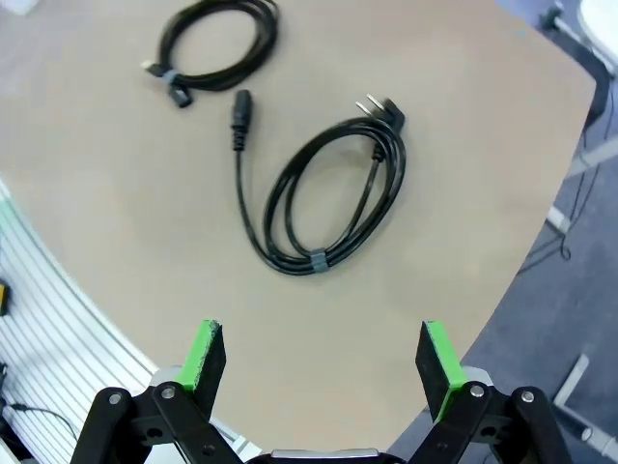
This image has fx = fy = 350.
- distance camera to the spot at (594,379): 106 cm.
- range the spot at (519,69) to the spot at (594,379): 146 cm.
- sensor-to-spot at (342,153) distance: 34 cm.
